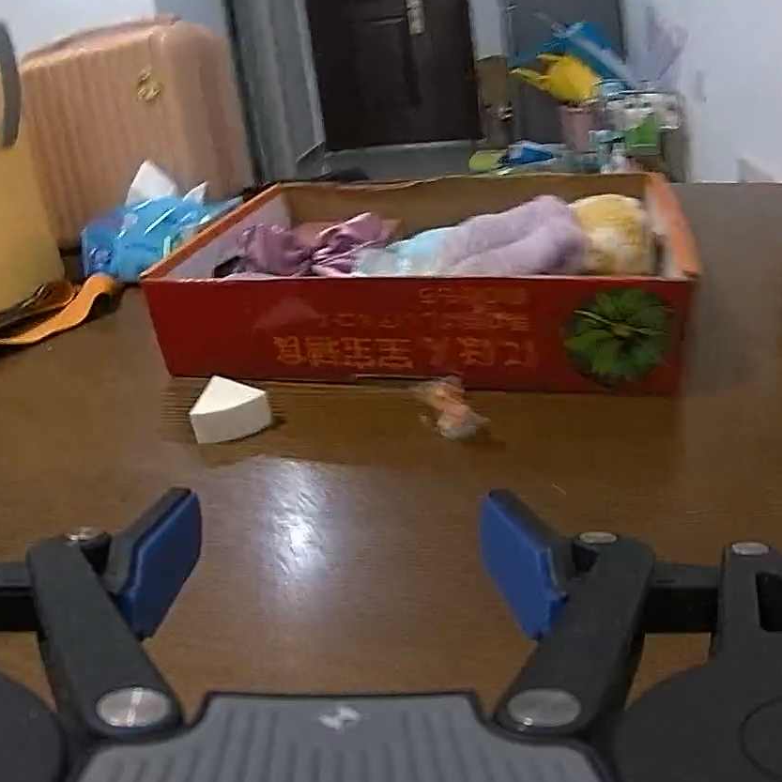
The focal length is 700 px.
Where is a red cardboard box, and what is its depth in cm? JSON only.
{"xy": [425, 342], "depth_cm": 38.3}
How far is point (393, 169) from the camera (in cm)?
424.8
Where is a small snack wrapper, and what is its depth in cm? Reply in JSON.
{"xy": [449, 403], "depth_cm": 36.1}
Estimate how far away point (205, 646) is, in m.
0.25
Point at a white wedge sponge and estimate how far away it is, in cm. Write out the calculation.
Position in the image: (228, 409)
Endpoints: (189, 416), (268, 400)
Size in pixels = sqrt((268 - 189)^2 + (416 - 400)^2) = 81 px
Physical size ≈ 4.4 cm
Depth = focal length * physical size / size in pixels = 700 * 4.4 / 81 = 38.0 cm
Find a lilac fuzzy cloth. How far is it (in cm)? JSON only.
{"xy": [514, 238], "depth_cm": 45.0}
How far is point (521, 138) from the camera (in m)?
3.15
